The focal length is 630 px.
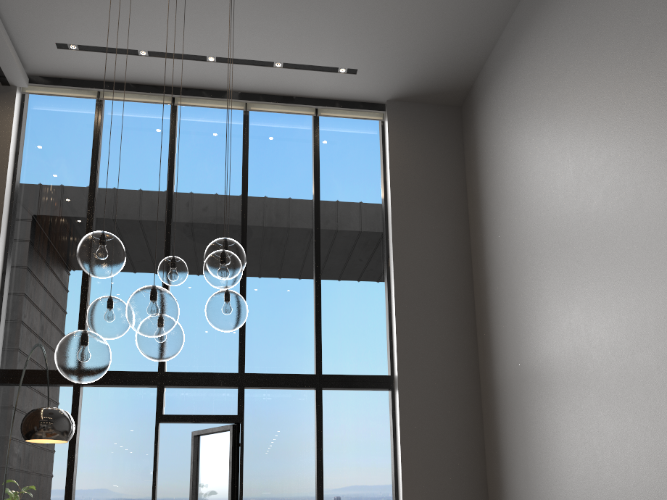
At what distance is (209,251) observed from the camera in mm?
3290

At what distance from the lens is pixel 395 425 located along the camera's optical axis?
6.84 meters

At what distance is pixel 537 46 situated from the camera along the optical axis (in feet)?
20.9

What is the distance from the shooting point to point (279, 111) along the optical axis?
8.12 m

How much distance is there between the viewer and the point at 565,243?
5461 millimetres

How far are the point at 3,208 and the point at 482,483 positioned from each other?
19.6 ft

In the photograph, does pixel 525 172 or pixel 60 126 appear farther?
pixel 60 126

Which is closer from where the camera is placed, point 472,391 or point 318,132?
point 472,391

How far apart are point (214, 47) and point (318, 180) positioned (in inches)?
71.5

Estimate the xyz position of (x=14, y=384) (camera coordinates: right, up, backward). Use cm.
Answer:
(-332, -138, -645)

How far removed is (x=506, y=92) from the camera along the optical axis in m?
7.01

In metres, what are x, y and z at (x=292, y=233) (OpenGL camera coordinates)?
(-0.49, 0.18, -7.68)

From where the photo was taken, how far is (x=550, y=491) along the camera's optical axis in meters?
5.25

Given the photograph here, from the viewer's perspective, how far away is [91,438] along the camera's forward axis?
6414 mm

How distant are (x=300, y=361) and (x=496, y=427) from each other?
2.27 metres

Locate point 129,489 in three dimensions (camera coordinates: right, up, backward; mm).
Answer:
(-2125, -2464, -6265)

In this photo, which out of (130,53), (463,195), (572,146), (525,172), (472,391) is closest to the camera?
(572,146)

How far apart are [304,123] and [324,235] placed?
151cm

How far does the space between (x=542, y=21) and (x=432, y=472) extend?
4.53 metres

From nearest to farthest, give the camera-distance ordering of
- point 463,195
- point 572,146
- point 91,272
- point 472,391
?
point 91,272 < point 572,146 < point 472,391 < point 463,195

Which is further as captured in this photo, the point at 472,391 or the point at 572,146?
the point at 472,391

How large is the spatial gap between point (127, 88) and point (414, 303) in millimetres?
4188

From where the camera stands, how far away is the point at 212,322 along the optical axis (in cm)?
346
